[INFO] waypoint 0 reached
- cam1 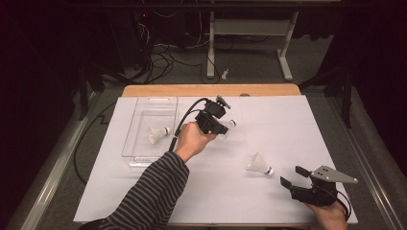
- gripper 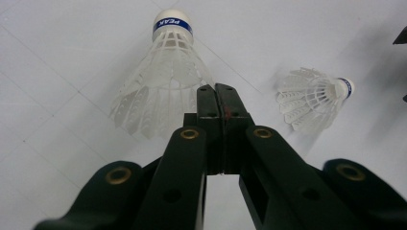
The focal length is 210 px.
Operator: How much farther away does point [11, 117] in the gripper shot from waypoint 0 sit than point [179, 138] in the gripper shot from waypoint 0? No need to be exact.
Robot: 10cm
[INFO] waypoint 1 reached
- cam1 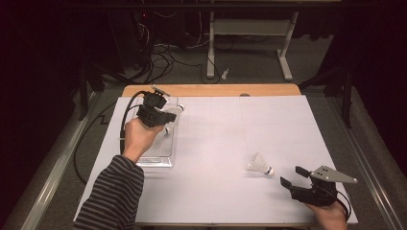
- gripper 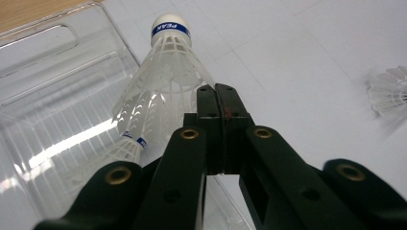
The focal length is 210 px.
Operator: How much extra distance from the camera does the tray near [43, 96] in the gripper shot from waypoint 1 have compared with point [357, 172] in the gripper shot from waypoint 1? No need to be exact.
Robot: 17cm
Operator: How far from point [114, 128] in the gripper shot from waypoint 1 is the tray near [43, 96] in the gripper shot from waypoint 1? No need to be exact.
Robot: 9cm
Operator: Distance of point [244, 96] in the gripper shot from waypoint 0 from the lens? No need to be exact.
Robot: 22cm
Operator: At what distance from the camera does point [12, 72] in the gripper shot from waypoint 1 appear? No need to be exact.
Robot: 24cm
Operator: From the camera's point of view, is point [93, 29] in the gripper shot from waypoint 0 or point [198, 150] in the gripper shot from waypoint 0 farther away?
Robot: point [93, 29] in the gripper shot from waypoint 0
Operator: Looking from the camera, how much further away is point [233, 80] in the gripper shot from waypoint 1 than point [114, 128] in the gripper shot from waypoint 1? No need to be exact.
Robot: 4cm
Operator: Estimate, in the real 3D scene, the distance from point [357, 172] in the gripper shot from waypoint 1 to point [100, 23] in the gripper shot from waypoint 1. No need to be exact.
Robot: 31cm
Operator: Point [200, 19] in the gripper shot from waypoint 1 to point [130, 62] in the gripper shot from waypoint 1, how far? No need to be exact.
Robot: 11cm
